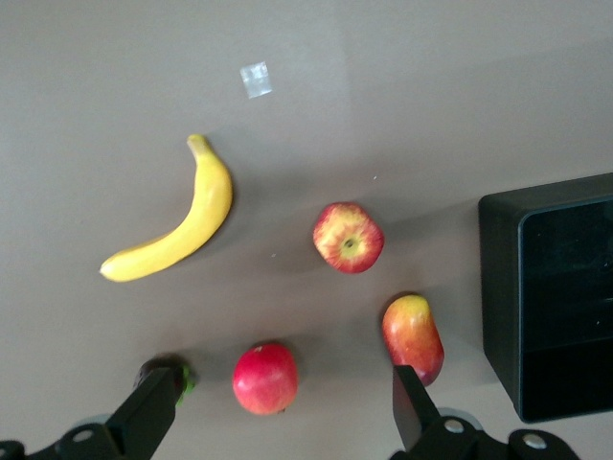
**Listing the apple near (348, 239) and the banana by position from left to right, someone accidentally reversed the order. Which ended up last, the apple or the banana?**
the banana

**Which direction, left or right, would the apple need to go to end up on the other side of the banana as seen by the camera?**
left

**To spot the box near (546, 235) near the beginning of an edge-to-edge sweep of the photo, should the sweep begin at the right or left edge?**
right

